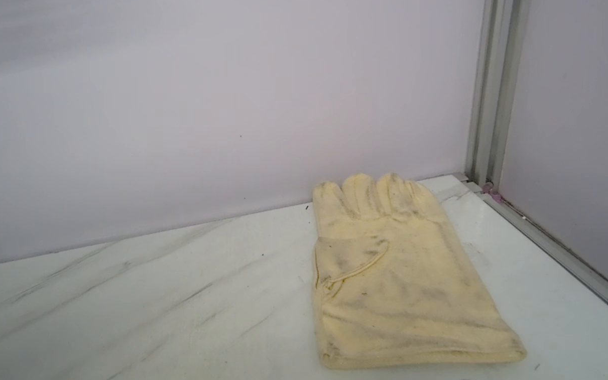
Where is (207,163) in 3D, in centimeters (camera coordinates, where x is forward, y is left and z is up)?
(41.5, 12.1, 3.0)

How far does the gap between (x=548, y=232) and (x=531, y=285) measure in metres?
0.156

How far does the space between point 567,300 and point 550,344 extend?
0.047 m

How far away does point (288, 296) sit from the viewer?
0.290m

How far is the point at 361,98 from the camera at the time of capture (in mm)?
416

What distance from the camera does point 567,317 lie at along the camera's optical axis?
0.806ft

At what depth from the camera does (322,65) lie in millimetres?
393

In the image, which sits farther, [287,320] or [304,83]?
[304,83]

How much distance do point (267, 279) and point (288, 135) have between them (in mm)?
177

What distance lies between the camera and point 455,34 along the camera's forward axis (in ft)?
1.330

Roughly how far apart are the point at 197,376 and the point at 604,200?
15.01 inches

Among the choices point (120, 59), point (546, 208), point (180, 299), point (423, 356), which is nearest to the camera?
point (423, 356)

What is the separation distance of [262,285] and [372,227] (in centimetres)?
12.4

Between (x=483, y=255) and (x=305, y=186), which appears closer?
(x=483, y=255)

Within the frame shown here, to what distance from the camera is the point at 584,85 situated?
1.080ft

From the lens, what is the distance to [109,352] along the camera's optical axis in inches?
10.20

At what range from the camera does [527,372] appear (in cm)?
21.4

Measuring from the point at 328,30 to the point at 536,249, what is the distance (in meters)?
0.285

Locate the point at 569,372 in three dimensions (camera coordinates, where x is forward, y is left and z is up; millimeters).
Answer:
(212, -163, -105)

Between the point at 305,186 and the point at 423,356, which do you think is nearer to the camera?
the point at 423,356

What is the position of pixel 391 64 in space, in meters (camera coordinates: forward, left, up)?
(0.406, -0.100, 0.135)

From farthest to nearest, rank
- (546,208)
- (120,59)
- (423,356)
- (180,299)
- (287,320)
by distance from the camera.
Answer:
(546,208)
(120,59)
(180,299)
(287,320)
(423,356)

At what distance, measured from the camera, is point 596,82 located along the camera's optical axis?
1.039ft
